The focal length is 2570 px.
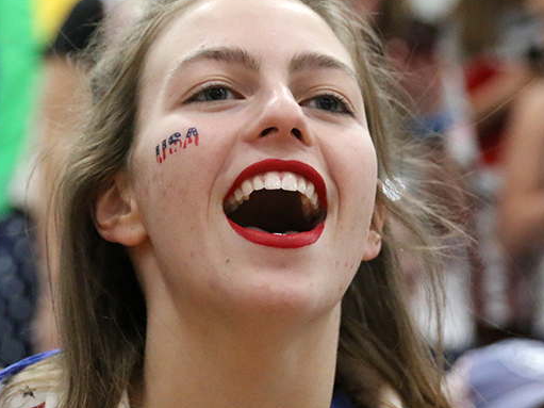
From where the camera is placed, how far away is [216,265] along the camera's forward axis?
10.8 ft

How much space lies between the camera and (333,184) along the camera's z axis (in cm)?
348

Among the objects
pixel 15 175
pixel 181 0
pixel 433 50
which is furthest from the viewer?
pixel 433 50

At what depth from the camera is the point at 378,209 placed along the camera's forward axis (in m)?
4.00

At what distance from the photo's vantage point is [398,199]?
4135 mm

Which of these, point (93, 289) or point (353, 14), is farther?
point (353, 14)

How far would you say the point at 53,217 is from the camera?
13.0 feet

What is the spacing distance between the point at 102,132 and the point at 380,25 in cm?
358

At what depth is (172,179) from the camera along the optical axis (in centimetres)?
340

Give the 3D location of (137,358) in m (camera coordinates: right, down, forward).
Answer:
(-0.20, 0.22, 3.75)

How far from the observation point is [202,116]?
346 centimetres

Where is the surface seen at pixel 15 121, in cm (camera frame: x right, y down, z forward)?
(-71, -23, 708)

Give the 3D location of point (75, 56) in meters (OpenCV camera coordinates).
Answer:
(-0.40, -0.30, 5.26)

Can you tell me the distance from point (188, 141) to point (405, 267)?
1388 millimetres

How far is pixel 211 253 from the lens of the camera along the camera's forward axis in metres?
3.30

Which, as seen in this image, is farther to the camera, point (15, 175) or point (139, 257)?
point (15, 175)

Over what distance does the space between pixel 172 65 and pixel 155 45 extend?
7.4 inches

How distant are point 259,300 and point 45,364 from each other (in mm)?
565

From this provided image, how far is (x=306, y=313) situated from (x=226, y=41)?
50 centimetres

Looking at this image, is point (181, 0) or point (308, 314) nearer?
point (308, 314)

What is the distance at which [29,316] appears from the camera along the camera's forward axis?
6.09m

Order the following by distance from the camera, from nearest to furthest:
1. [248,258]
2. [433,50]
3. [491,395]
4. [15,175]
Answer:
[248,258] < [491,395] < [15,175] < [433,50]

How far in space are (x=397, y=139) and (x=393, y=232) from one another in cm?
22
